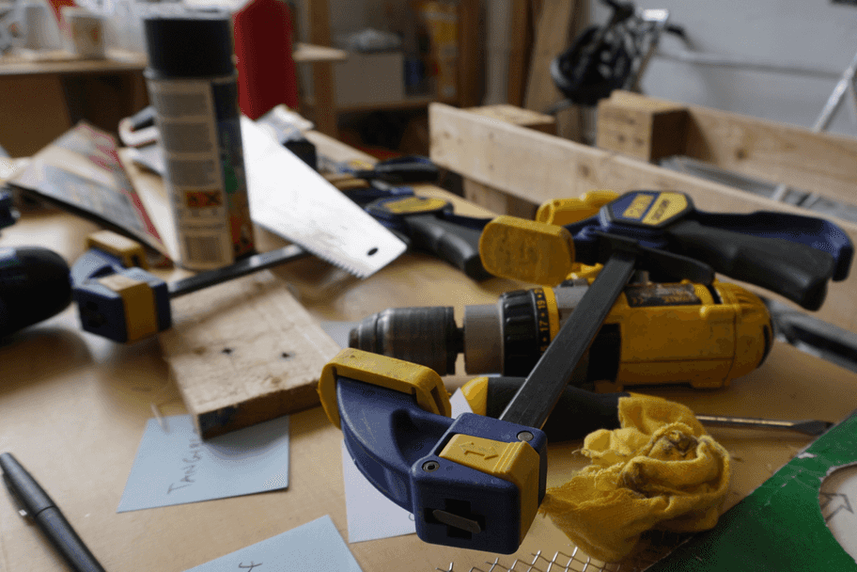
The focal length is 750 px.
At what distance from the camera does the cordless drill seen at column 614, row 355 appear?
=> around 42.2 centimetres
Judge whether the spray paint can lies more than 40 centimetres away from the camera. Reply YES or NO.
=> YES
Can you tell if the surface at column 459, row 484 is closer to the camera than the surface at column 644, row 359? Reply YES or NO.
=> YES
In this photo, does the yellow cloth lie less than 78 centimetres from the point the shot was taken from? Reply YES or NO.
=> YES
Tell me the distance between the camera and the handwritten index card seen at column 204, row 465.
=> around 38.6 centimetres
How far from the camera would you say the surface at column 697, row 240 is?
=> around 45.8 centimetres
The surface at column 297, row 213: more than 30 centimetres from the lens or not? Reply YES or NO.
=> YES
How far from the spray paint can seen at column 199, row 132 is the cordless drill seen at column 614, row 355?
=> around 31.3 centimetres
